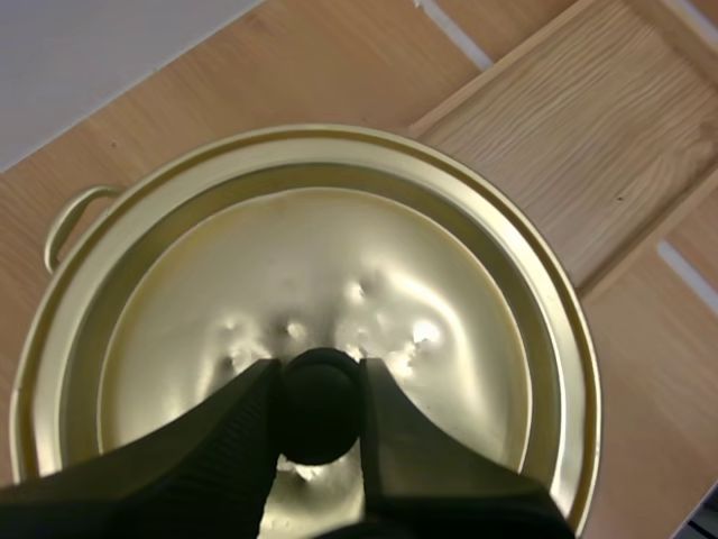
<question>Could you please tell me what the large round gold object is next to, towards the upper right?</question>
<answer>The gold object is next to a shallow wooden tray.</answer>
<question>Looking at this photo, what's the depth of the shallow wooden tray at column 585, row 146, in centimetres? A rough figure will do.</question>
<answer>about 30 cm</answer>
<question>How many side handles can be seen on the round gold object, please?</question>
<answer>One handle</answer>
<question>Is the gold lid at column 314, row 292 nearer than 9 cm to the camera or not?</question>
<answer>no</answer>
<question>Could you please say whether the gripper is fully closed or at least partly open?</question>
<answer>At least partly open</answer>
